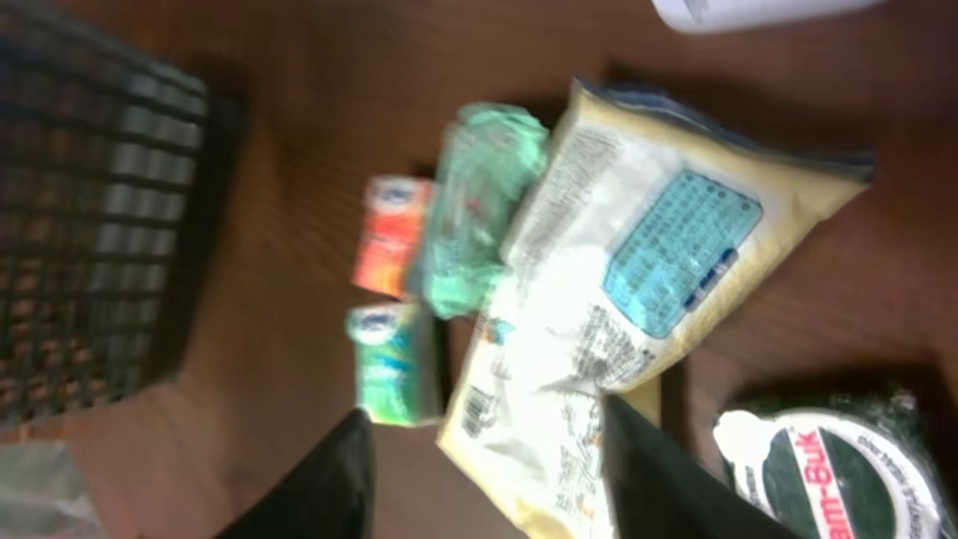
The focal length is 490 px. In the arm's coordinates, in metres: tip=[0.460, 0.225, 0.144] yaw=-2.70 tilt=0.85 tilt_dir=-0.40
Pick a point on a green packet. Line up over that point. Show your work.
Green packet: pixel (391, 331)
Going straight down, the gripper lands at: (660, 398)
Offset right in the image ≈ -0.147 m
Offset up in the image ≈ 0.029 m
Image right, in the arm's axes = (cos(yaw), sin(yaw)) = (cos(-2.70), sin(-2.70)) = (-0.904, -0.427)
Image up, in the arm's axes = (-sin(yaw), cos(yaw)) = (0.427, -0.904)
Move = offset right * image right + offset up * image up = -0.147 * (-0.904, -0.427) + 0.029 * (0.427, -0.904) = (0.145, 0.037) m
Target = tip + move = (0.460, 0.225) + (0.145, 0.037) = (0.605, 0.262) m
Length of the move = sqrt(0.145^2 + 0.037^2) = 0.150 m
Lined up before the move (within 0.02 m)? 0.150 >= 0.02, so no
